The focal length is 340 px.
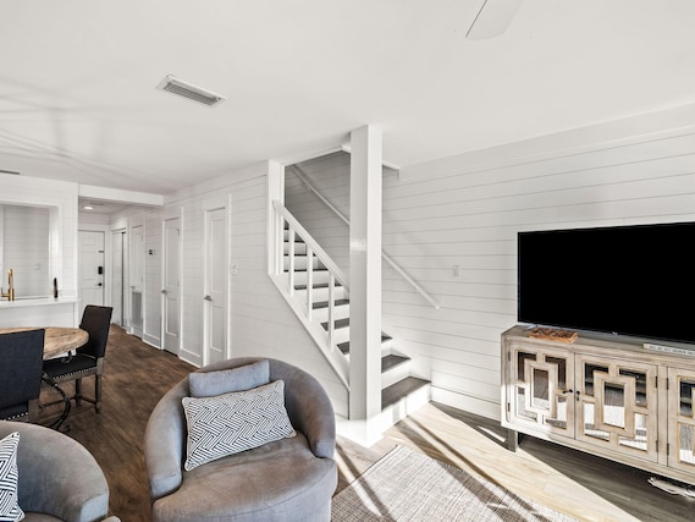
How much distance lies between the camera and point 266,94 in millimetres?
2167

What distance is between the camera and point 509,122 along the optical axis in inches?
101

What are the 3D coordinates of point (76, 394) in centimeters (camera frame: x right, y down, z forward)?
(-261, 128, 336)

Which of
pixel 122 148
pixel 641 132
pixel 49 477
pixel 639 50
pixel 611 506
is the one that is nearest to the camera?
pixel 49 477

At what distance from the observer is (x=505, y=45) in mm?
1626

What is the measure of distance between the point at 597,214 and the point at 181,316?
517cm

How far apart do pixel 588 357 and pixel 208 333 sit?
166 inches

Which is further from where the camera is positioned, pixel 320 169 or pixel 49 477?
pixel 320 169

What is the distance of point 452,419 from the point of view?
3.13 m

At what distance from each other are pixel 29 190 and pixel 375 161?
4.41 meters

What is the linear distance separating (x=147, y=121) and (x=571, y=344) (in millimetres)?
3476

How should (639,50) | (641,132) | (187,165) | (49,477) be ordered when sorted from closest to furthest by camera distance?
1. (49,477)
2. (639,50)
3. (641,132)
4. (187,165)

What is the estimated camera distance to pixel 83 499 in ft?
4.16

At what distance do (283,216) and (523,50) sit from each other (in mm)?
2531

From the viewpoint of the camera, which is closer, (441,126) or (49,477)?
(49,477)

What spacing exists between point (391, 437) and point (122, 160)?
3.81m

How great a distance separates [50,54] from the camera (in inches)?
68.6

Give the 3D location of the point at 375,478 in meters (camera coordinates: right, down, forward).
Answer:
(0.19, 1.46, 2.28)

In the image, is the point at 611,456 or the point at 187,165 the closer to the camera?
the point at 611,456

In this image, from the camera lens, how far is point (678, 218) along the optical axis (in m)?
2.28

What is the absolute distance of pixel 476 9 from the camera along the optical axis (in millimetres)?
1387

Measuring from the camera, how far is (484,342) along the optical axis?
3187mm

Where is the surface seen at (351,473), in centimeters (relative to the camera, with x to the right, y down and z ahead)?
(3, 146, 234)
